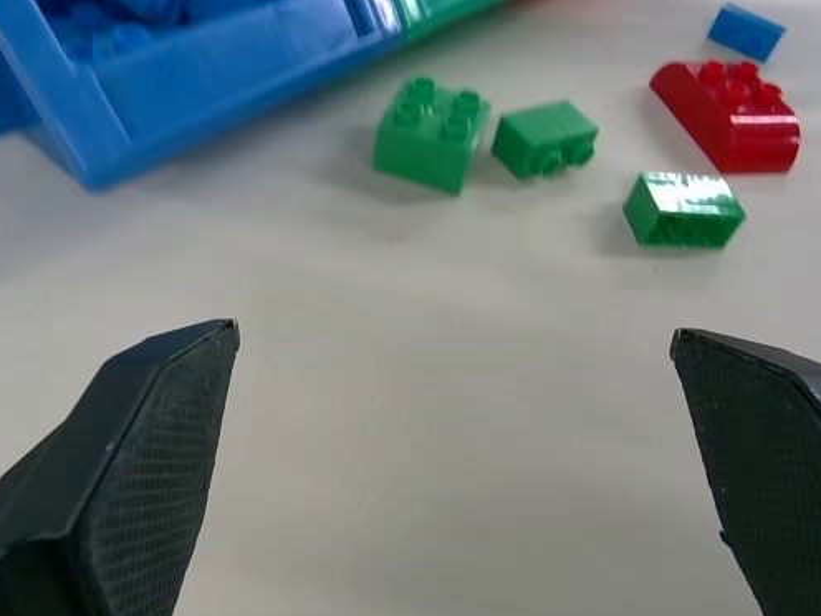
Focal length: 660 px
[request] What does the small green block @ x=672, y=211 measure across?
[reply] About 2.3 centimetres.
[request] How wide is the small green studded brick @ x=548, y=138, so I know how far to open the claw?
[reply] About 2.5 centimetres.
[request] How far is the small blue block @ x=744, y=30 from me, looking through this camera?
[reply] About 30.1 centimetres.
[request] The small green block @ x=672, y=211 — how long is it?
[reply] About 3.6 centimetres.
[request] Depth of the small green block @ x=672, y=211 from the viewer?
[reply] About 19.9 centimetres.
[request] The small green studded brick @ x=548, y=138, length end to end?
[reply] About 3.6 centimetres.
